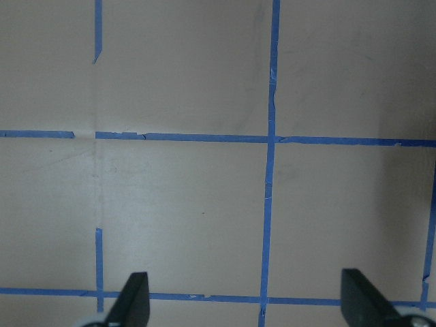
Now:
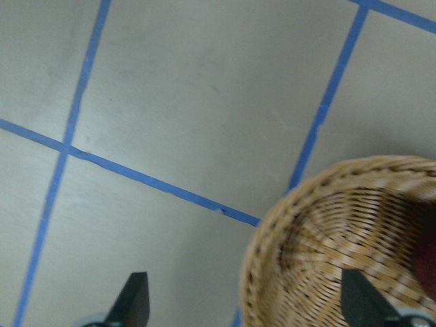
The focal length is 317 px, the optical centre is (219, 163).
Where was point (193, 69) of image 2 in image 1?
[350, 50]
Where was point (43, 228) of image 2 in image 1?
[269, 205]
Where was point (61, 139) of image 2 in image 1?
[266, 134]
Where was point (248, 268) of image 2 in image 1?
out of view
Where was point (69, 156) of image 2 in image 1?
[275, 144]
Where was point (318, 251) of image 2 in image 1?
out of view
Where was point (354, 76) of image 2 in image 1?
out of view
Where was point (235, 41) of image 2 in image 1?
[374, 21]
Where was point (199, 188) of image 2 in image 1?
[378, 133]
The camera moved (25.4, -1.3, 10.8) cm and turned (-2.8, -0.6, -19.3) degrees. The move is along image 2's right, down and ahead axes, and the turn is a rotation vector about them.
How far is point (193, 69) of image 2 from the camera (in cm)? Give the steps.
Match in image 1: (350, 50)
Lens distortion: small
Without the rotation = (350, 50) rotated by (2.8, 0.6, 19.3) degrees = (389, 84)
Shift in x = 389 − 193 = 196 px
Pixels from centre = 389 − 219 = 170 px
Depth = (focal length × move right − pixels from centre × move ahead) ÷ shift = (317 × 25.4 − 170 × 10.8) ÷ 196 = (8051.8 − 1836) ÷ 196 = 6215.8 ÷ 196 = 31.7 cm
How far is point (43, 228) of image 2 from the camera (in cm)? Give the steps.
Match in image 1: (269, 205)
Lens distortion: small
Without the rotation = (269, 205) rotated by (2.8, 0.6, 19.3) degrees = (258, 204)
Shift in x = 258 − 43 = 215 px
Pixels from centre = 258 − 219 = 39 px
Depth = (focal length × move right − pixels from centre × move ahead) ÷ shift = (317 × 25.4 − 39 × 10.8) ÷ 215 = (8051.8 − 421.2) ÷ 215 = 7630.6 ÷ 215 = 35.5 cm
